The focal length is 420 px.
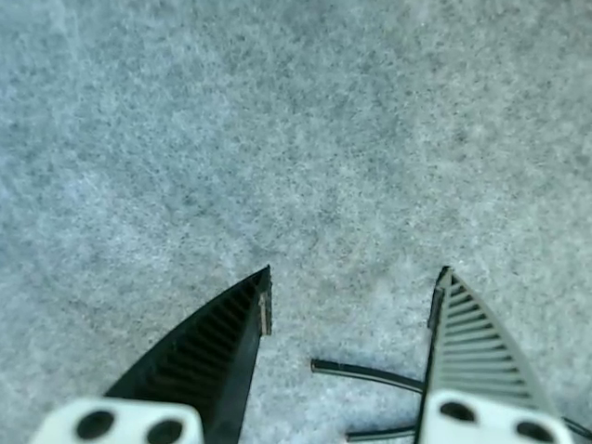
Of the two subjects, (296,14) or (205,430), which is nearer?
(205,430)

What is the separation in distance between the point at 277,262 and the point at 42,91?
3.30 inches

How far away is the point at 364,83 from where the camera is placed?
13.3cm

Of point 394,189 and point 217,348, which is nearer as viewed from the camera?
point 217,348

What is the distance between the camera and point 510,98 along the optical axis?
0.143 metres

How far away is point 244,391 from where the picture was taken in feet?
0.342

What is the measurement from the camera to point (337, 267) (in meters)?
0.142

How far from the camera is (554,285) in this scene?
6.22 inches

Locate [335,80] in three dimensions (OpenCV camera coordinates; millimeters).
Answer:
(12, -44, 131)

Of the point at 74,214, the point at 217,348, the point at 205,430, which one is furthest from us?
the point at 74,214

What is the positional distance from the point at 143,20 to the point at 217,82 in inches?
1.00

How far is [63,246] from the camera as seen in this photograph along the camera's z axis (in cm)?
12.5

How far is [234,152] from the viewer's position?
0.129m

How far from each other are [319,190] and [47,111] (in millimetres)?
82

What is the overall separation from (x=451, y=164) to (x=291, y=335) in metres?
0.080

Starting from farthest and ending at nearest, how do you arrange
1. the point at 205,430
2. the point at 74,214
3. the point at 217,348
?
1. the point at 74,214
2. the point at 217,348
3. the point at 205,430

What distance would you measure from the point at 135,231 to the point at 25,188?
0.032 m

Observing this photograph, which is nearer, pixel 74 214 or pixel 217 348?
pixel 217 348

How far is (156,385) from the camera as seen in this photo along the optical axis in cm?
8.3

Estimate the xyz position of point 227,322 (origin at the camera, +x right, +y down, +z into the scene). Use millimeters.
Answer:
(-17, 25, 105)

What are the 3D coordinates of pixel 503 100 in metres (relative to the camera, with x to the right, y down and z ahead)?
(0.070, -0.041, 0.142)

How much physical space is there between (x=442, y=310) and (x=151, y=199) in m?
0.088

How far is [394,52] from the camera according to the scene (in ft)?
0.437
